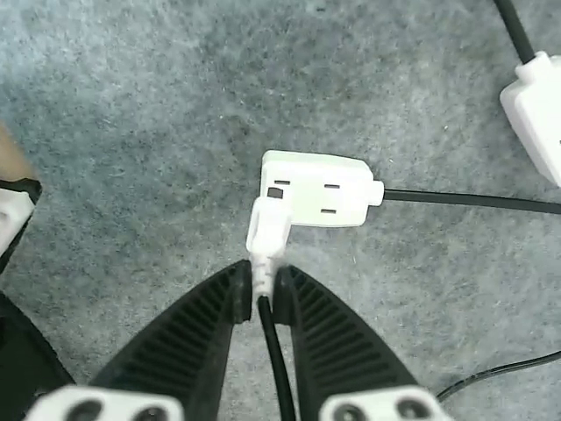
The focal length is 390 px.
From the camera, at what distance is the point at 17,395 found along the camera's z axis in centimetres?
22.0

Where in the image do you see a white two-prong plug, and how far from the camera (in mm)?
[267, 226], 140 mm

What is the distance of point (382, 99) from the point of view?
0.575ft

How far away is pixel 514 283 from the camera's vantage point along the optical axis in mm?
216

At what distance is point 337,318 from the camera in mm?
104

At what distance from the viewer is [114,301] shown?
22.4 cm

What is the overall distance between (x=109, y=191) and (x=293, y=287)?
121 mm

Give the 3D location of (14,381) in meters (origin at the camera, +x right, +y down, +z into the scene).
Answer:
(-0.154, 0.096, 0.219)

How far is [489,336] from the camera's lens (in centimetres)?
23.2

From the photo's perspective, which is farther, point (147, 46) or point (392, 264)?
point (392, 264)

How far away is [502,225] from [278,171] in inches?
4.73

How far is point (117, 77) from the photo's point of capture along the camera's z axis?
0.172 meters

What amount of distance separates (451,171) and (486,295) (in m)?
0.079

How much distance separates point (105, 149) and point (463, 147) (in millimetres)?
167

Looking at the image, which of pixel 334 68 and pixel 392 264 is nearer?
pixel 334 68

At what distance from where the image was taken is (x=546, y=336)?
23.2 centimetres

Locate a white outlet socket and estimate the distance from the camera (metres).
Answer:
(317, 188), 0.172 metres

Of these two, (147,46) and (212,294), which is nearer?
(212,294)

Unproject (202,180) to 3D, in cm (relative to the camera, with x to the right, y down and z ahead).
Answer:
(-4.2, -1.5, 19.2)
